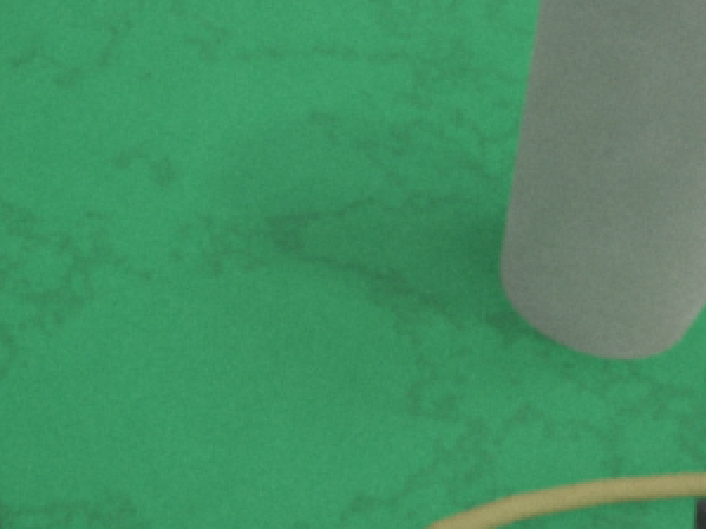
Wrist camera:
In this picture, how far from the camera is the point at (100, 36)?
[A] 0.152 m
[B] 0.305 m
[B] 0.305 m
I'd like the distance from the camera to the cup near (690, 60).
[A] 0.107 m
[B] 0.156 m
[B] 0.156 m
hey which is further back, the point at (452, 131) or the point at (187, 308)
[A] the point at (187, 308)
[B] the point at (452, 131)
[B] the point at (452, 131)
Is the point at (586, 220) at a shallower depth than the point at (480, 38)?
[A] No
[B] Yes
[B] Yes
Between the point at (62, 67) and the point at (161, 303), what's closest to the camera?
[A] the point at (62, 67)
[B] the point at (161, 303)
[B] the point at (161, 303)
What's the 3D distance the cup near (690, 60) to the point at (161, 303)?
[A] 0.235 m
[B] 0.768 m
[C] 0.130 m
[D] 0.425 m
[C] 0.130 m
